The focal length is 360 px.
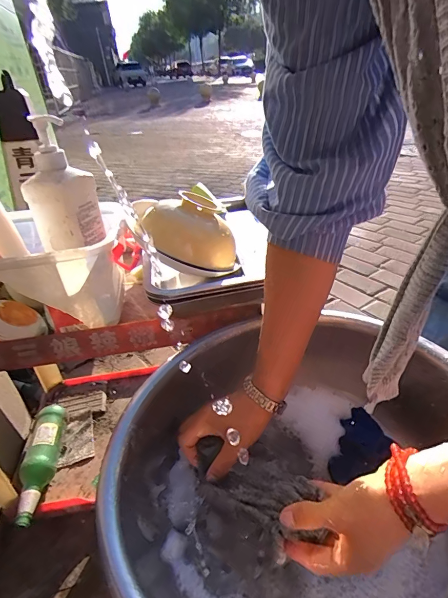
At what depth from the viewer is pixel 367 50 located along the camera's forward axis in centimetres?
24.9

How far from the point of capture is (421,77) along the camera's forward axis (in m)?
0.151

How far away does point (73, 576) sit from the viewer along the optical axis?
2.167 feet

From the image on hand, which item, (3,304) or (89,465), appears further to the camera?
(89,465)

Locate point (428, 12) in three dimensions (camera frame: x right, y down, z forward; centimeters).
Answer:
(8.1, -11.3, 14.1)

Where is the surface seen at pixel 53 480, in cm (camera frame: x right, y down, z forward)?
(-36.9, 39.2, 78.4)

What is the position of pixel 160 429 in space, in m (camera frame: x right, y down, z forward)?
(-0.076, 0.156, 0.435)

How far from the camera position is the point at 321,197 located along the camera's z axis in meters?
0.299

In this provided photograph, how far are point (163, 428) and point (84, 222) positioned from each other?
32.6cm

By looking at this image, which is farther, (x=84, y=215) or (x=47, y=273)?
(x=84, y=215)

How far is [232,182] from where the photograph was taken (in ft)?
9.294

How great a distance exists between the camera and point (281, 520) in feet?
1.034

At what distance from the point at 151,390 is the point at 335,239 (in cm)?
27.4

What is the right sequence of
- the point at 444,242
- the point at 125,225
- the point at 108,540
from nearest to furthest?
the point at 444,242, the point at 108,540, the point at 125,225

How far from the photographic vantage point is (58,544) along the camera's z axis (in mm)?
691

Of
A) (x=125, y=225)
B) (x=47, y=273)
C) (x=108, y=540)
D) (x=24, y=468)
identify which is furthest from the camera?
(x=24, y=468)

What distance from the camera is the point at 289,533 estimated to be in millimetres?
317

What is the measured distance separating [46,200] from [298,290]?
376mm

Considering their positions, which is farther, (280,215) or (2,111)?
(2,111)

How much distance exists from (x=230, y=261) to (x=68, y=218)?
24.5cm

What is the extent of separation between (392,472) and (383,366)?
95mm

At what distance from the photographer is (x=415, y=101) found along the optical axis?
0.513 ft

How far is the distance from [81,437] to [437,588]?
2.535ft
